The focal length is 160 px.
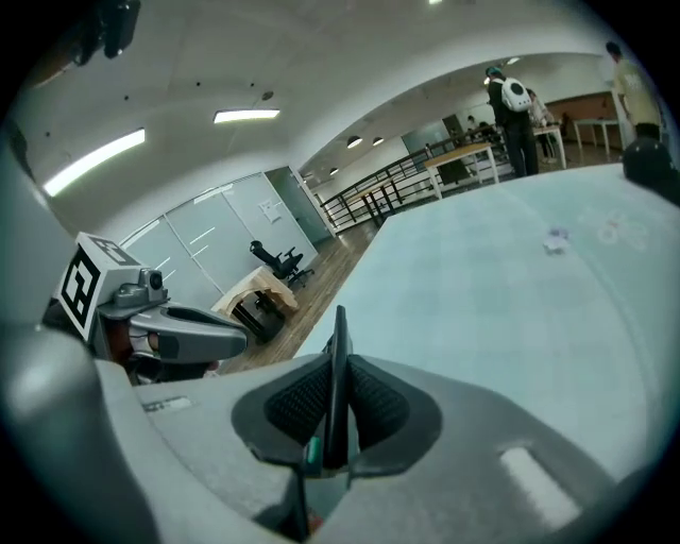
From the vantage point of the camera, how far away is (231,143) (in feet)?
7.756

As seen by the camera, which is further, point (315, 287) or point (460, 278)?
point (315, 287)

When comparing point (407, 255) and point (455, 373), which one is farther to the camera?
point (407, 255)

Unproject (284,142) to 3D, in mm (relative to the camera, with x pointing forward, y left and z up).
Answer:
(3277, 1500, 3344)

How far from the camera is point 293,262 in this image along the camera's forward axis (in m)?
2.700

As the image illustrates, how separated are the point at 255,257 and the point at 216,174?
175.7 centimetres

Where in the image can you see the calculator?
[337,362]

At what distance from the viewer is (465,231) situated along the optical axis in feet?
0.971

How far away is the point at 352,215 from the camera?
4005 millimetres

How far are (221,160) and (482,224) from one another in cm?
389.8

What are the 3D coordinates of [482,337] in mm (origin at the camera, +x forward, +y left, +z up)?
(135, -153, -70)

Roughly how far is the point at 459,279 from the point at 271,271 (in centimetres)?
292.1

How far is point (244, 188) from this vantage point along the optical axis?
262.3cm

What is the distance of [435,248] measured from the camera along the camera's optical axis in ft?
1.026

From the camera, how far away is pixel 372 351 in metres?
0.204

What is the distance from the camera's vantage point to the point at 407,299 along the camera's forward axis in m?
0.246

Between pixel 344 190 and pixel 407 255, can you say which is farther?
pixel 344 190

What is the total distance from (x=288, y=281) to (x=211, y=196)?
2.135 metres
